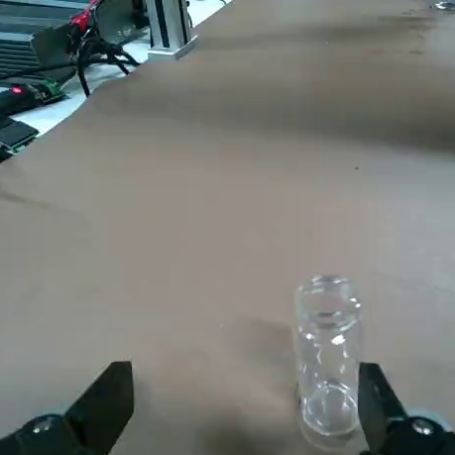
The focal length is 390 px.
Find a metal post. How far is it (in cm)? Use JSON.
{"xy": [170, 29], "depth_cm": 49.9}
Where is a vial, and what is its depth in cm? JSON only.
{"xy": [329, 339], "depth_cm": 19.9}
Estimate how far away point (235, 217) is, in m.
0.278
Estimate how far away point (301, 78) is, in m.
0.457
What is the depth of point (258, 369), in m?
0.194
